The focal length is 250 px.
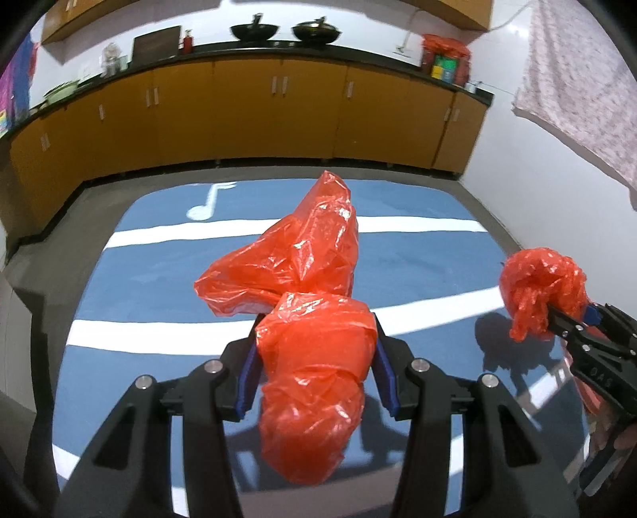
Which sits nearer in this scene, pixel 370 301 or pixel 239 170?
pixel 370 301

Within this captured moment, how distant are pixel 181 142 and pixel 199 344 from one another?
146.1 cm

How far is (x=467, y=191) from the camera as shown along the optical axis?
165.7 cm

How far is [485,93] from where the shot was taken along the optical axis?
120.5 centimetres

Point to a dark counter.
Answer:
(278,48)

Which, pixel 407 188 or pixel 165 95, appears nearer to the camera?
pixel 407 188

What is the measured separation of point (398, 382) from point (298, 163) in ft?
5.255

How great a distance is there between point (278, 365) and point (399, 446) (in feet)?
0.390

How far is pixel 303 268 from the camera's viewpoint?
101 mm

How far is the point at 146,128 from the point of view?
1.028 metres

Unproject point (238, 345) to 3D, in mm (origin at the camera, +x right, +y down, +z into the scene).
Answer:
(-30, 32, 85)

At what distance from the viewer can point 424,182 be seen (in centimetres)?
157.7

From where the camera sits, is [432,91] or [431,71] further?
[431,71]

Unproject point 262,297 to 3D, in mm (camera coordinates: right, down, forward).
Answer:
(-23, 16, 99)

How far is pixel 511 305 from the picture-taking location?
14.6 centimetres

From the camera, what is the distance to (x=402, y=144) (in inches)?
57.63

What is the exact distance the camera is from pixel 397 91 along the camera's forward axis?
3.868 ft

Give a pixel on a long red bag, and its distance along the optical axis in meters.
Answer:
(314, 359), 0.077 meters

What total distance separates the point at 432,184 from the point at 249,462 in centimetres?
185.0
